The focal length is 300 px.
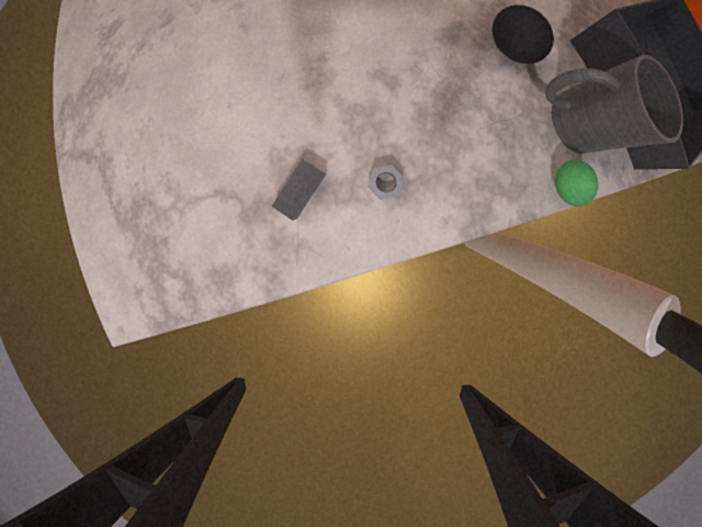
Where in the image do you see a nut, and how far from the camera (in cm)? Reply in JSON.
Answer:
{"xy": [397, 181], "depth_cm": 22.5}

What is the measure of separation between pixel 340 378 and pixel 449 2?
131.0 centimetres

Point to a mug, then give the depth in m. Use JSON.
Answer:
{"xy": [615, 107], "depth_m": 0.129}

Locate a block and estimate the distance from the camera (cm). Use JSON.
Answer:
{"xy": [298, 190], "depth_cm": 23.0}

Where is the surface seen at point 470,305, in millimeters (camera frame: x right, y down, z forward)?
(490, 174, 1145)

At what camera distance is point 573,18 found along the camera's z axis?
7.08 inches

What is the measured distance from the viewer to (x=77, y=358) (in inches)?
55.49

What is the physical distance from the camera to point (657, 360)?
115.5cm

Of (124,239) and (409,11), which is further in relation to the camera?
(124,239)

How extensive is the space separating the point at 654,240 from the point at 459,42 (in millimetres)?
1760

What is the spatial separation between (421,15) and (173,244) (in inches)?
12.91

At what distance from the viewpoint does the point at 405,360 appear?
1214 millimetres

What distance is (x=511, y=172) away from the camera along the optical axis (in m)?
0.23

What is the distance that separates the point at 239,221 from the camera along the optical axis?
0.832 ft

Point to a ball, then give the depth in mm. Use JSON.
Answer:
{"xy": [576, 182], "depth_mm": 191}

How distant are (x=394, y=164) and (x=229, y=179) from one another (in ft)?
0.48

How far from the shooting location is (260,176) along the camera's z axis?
0.24 meters

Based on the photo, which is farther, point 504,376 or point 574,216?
point 504,376

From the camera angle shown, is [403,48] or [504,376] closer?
[403,48]

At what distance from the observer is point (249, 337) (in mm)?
1237

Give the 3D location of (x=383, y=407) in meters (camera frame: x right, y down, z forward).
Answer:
(0.153, 0.680, 1.277)
